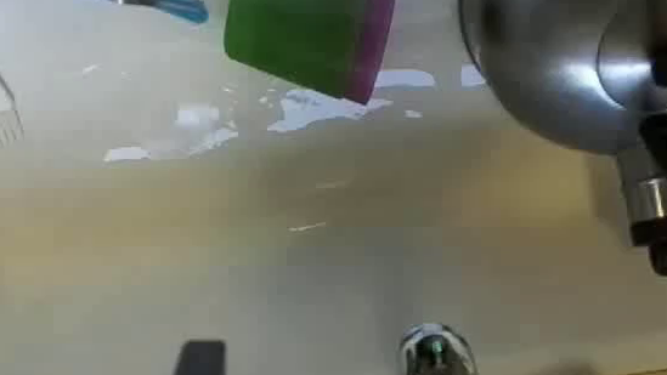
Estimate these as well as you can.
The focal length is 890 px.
the surface at [122, 245] vs the spout at [651, 202] closest: spout at [651, 202]
more distant of the green cup at [293, 26] / the surface at [576, 166]: surface at [576, 166]
measured depth of the surface at [604, 10] (centimetres): 53.3
the spout at [651, 202] → the green cup at [293, 26] length (centimetres): 25.3
camera depth of the surface at [185, 248] (centimetres): 72.0
the surface at [662, 118] depth from viewpoint (centimetres): 55.5
distance from camera to the surface at [363, 266] (centimetres): 69.5
